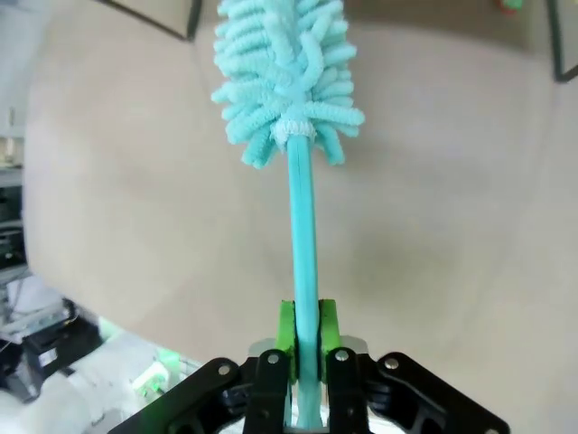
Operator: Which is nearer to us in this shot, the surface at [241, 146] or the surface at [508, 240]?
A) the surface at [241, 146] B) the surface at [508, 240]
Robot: B
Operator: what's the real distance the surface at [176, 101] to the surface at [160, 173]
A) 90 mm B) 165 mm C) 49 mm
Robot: A
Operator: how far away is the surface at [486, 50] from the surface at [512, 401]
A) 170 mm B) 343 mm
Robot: B
